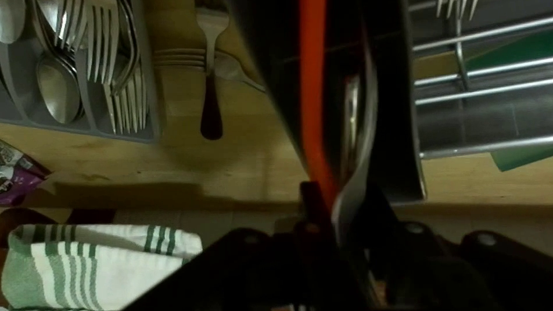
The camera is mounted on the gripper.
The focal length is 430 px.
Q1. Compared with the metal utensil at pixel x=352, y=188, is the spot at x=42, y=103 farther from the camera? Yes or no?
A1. Yes

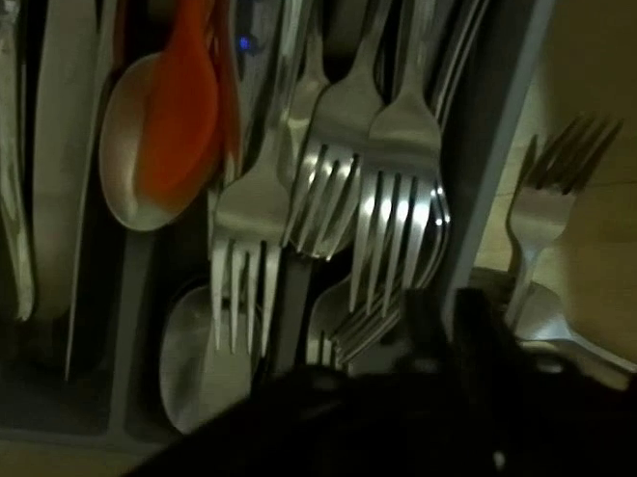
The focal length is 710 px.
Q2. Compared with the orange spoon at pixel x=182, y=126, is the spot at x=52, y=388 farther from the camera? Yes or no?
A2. Yes

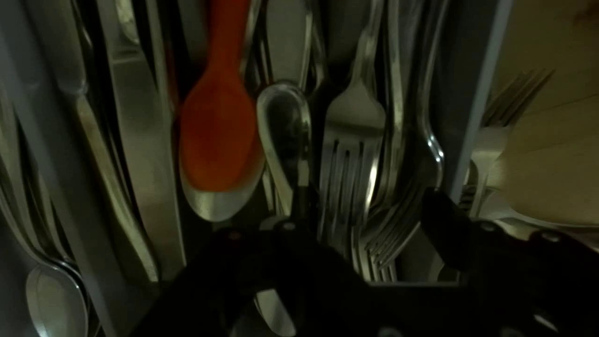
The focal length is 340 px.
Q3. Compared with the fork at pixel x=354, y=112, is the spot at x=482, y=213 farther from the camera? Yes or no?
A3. Yes

